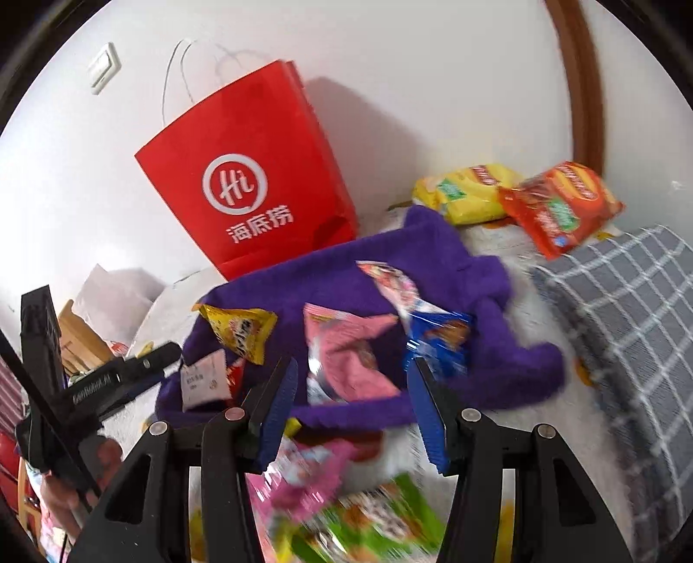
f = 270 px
Which lies at the greater depth: the spot at <181, 301> or the spot at <348, 342>? The spot at <181, 301>, I'd say.
I need the actual distance from the spot at <206, 153> to the spot at <340, 315>, not the on-screen one. Roughly 24.6 centimetres in a straight line.
Give me the range from the camera to the spot at <340, 315>. It's 22.1 centimetres away.
What's the camera's distance to the spot at <206, 153>? Roughly 24.6 centimetres from the viewpoint.
Tell which is farther away: the spot at <528, 301> or the spot at <256, 436>. The spot at <528, 301>, I'd say.
How far does the spot at <144, 181> lie from the point of view of this shot? Somewhere near 36.6 centimetres.
